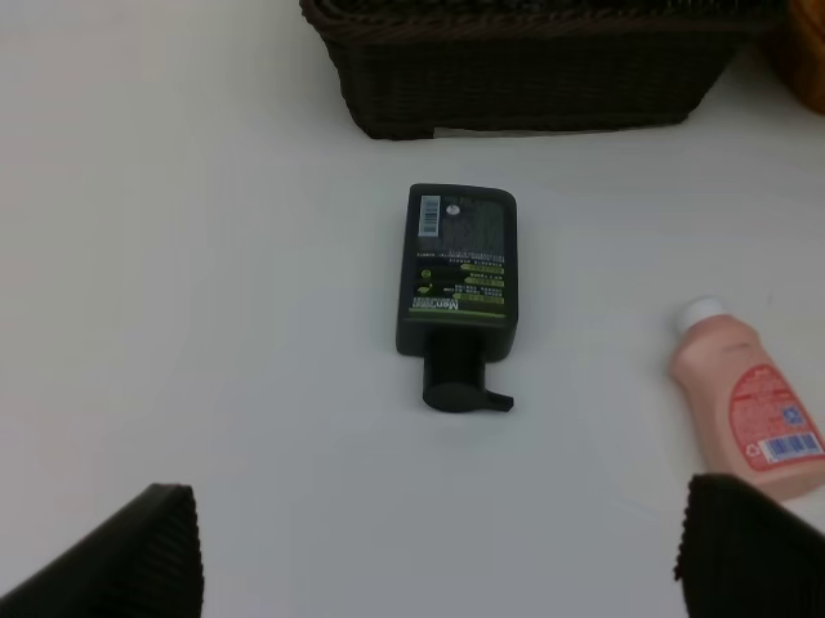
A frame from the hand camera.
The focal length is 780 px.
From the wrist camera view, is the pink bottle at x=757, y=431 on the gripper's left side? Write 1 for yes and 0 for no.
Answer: 0
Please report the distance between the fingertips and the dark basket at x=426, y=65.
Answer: Distance is 39 cm.
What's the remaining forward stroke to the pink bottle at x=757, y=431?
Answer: It's 22 cm.
